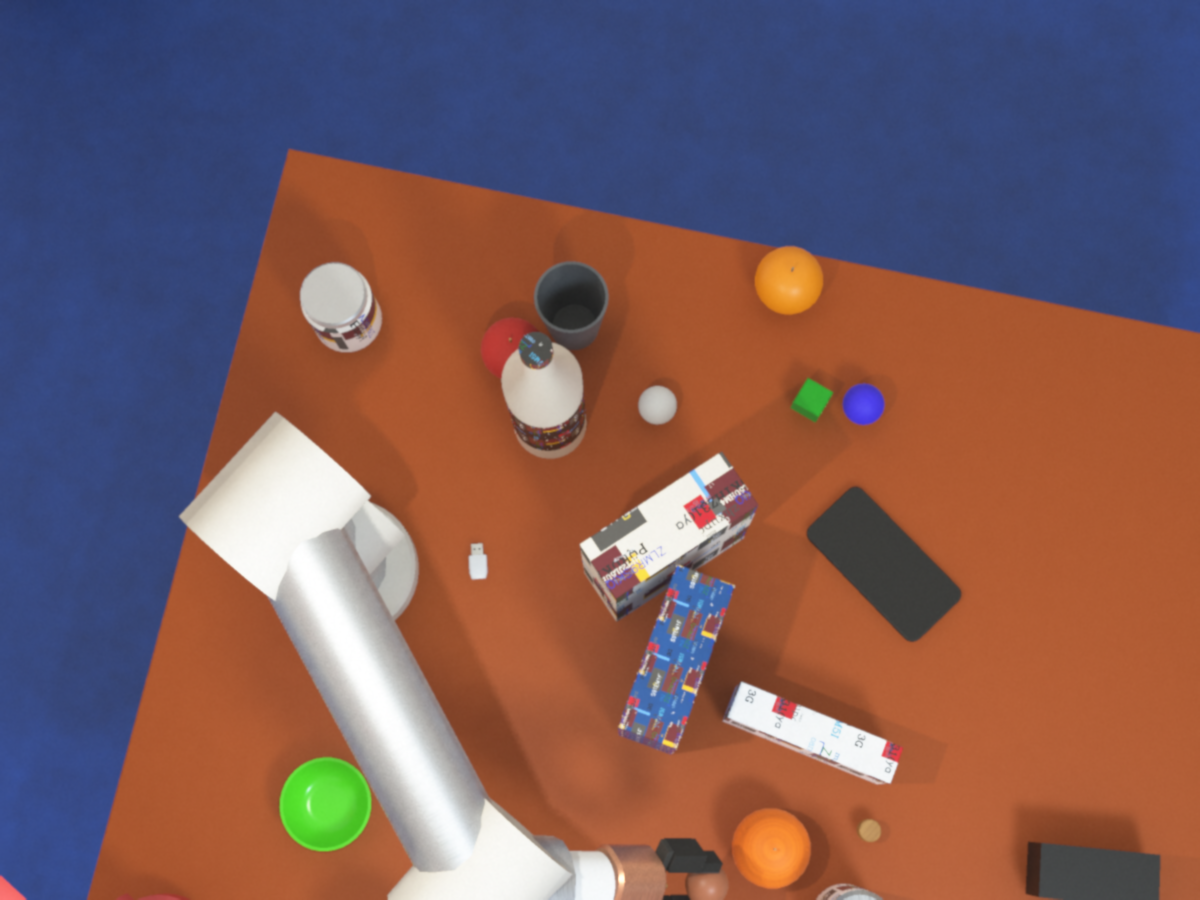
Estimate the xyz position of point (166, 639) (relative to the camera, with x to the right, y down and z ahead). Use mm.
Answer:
(-445, 194, 1741)

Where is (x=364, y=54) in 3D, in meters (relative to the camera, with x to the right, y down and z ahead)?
(-0.381, -0.639, 2.743)

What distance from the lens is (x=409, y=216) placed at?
1829 millimetres

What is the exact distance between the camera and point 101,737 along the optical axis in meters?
2.528

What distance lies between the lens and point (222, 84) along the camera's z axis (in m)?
2.736

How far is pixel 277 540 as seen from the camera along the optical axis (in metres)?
1.346

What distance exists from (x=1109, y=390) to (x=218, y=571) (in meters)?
0.948

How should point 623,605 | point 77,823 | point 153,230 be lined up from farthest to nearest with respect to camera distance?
point 153,230 → point 77,823 → point 623,605

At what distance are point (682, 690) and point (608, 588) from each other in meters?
0.114

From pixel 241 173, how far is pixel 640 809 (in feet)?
4.670

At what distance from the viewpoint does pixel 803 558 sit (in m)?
1.748

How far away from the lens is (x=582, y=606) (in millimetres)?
1741

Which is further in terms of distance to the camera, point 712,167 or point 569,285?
point 712,167

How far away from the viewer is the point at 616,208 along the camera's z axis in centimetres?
268.4

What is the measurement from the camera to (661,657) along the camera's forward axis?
153.1cm

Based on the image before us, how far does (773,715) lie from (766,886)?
0.546 feet

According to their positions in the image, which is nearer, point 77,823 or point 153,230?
point 77,823
